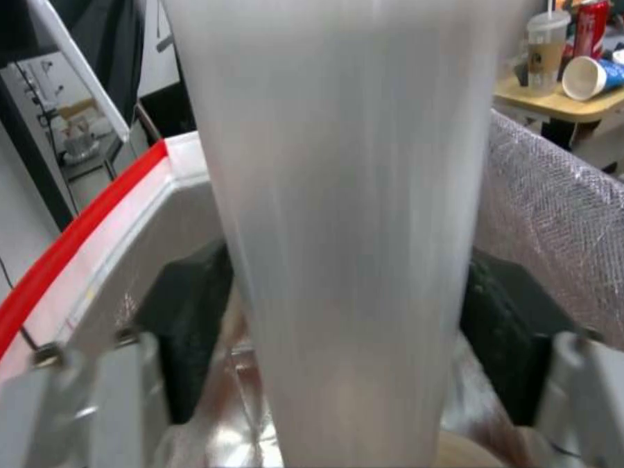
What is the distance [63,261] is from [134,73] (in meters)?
0.989

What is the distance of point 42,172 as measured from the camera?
1054 mm

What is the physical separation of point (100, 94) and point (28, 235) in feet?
1.324

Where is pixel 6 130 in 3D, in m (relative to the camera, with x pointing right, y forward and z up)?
(-0.898, 0.970, 0.230)

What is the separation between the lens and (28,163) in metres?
1.015

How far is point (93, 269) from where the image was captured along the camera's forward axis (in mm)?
183

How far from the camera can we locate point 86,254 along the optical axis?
0.602ft

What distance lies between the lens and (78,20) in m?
0.869

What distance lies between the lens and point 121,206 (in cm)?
21.2

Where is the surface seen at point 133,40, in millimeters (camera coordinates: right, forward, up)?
(-525, 978, 427)

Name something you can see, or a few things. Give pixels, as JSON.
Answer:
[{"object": "cup", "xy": [341, 197]}]

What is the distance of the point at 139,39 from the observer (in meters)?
0.994

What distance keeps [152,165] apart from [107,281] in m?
0.078

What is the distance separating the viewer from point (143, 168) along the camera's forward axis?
238 mm
